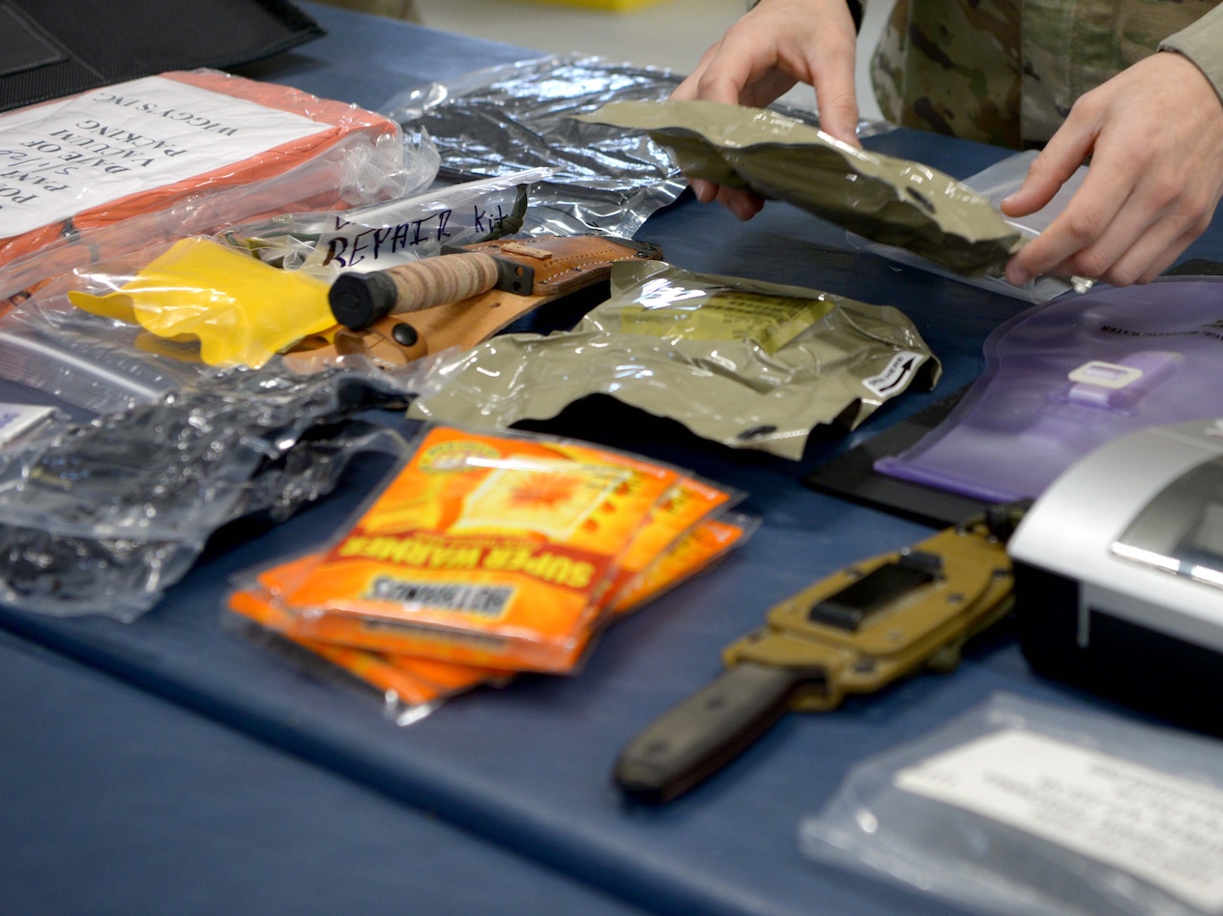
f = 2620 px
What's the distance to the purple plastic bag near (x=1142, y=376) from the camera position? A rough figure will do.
The purple plastic bag near (x=1142, y=376) appears at a camera distance of 1.12 m.
